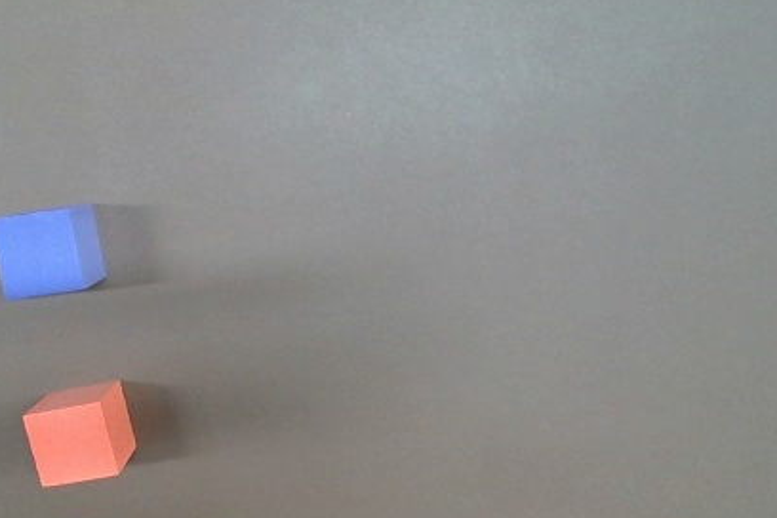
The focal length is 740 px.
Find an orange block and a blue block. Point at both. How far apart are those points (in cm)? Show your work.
Orange block: at (80, 435), depth ≈ 56.0 cm
Blue block: at (48, 250), depth ≈ 52.6 cm
Gap in the image plane ≈ 13.8 cm
Depth gap = 56.0 - 52.6 = 3.4 cm
Distance = √(gap in the image plane² + depth gap²) = √(13.8² + 3.4²) = 14.2 cm
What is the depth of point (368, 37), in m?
0.547
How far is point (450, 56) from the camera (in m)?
0.550
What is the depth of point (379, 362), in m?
0.605
